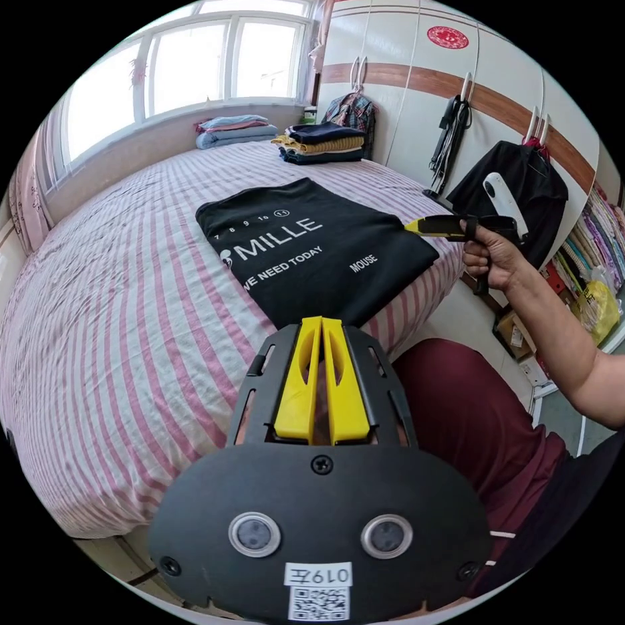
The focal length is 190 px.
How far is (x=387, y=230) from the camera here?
1.005 feet

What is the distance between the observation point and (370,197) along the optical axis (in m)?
0.46

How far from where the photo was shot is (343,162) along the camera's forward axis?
0.71 meters

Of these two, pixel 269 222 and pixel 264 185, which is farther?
pixel 264 185

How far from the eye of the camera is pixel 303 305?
209 millimetres

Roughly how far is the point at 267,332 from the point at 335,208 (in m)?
0.30

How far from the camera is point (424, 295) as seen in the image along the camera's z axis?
0.985 feet

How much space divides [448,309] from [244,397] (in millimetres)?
1429

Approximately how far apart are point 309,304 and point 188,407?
16.9 cm

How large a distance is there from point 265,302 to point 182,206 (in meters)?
0.45

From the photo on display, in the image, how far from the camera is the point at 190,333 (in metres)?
0.19

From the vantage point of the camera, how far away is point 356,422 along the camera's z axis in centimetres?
6.2

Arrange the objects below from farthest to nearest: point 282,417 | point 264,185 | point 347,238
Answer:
point 264,185
point 347,238
point 282,417

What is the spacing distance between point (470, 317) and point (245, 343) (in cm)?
154.1

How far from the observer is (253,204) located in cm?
35.2

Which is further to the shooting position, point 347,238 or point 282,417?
point 347,238

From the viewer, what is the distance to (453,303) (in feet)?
3.78

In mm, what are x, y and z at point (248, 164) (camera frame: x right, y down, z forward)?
(-279, -647, 648)

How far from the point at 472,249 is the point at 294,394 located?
0.34 meters

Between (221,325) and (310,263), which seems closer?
(221,325)

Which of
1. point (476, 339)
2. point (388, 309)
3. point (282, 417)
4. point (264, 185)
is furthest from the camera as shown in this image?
point (476, 339)

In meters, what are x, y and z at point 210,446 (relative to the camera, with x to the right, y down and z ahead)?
(-0.103, 0.132, 0.142)

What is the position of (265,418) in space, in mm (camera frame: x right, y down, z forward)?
(-18, 40, 64)
